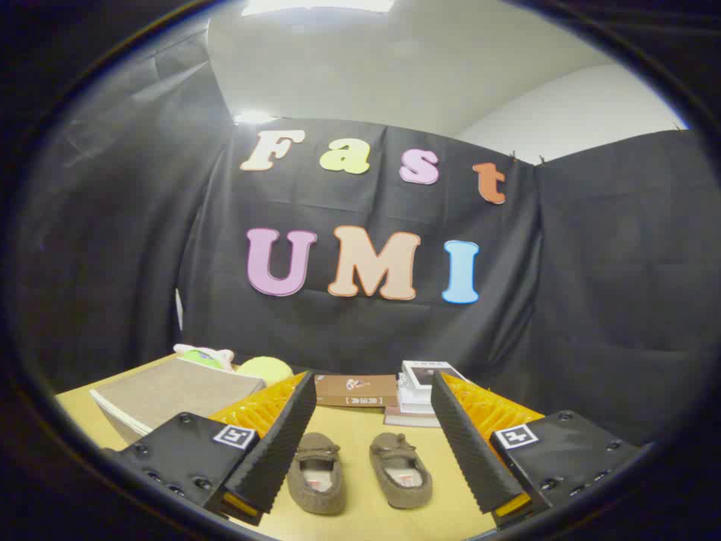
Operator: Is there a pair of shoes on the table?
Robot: Yes, a pair of shoes is on the table.
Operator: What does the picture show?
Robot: A gripper reaches over a wooden table with brown shoes, boxes and other items, in front of a black curtain with colourful letters.
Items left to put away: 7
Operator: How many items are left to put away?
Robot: There are 7 items left to put away.
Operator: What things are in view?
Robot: Shoes, brown box, books, yellow round object, gripper fingers, colourful letters, black curtain
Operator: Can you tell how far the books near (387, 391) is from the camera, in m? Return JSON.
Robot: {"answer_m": 0.596}
